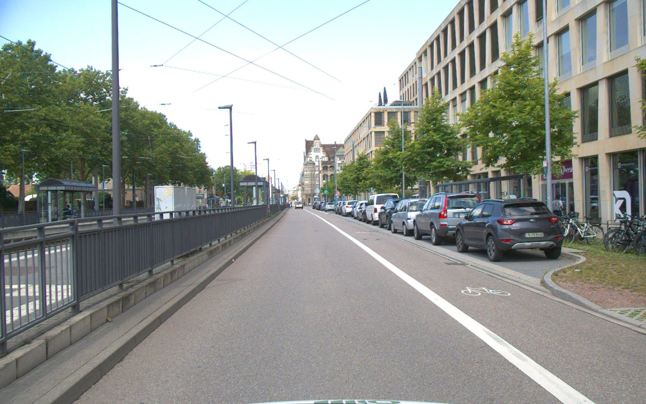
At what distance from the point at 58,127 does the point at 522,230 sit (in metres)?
50.0

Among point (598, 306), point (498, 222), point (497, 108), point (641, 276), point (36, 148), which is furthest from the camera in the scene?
point (36, 148)

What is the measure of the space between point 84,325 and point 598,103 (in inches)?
1142

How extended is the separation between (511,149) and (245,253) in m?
12.8

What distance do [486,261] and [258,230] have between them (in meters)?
16.0

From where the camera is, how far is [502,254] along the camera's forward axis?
536 inches

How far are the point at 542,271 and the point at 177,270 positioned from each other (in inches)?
306

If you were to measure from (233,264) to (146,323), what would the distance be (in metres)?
6.94

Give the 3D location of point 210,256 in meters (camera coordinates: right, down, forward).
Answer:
(-2.84, 1.32, 13.08)

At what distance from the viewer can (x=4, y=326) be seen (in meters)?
4.29

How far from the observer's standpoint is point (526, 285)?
9.85 m

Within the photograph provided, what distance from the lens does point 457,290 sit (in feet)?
29.7

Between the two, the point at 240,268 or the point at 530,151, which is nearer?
the point at 240,268

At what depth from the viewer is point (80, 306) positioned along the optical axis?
5.57 meters

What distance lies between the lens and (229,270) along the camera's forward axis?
38.3ft

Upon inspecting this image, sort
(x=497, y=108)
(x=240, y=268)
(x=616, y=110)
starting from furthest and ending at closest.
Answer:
(x=616, y=110) → (x=497, y=108) → (x=240, y=268)

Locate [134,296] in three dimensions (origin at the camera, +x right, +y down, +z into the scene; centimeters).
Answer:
(-255, 123, 715)

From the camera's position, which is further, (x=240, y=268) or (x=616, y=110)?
(x=616, y=110)

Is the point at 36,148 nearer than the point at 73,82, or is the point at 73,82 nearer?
the point at 36,148

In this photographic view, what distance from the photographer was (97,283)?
20.5 ft

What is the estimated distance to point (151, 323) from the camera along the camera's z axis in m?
6.14

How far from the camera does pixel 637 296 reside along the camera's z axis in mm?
8404

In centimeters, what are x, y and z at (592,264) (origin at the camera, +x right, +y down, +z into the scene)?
(563, 134, 1159)
